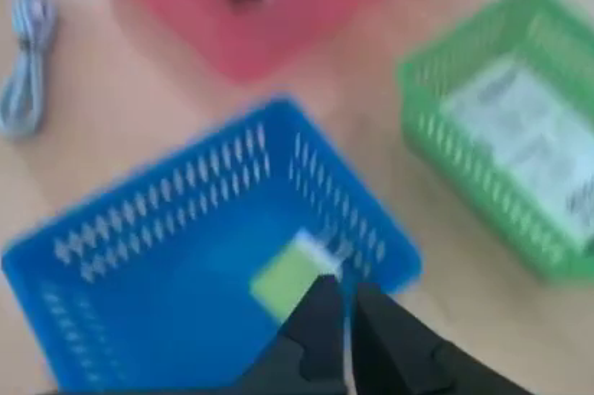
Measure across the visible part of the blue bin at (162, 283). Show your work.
Real span ~ 15.3 cm
Opposite edges: (45, 351), (360, 182)
Span in the image = sqrt((360 - 45)**2 + (351 - 182)**2) = 357 px
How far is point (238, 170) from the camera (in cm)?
25.7
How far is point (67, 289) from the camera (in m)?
0.23
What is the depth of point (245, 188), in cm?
27.2
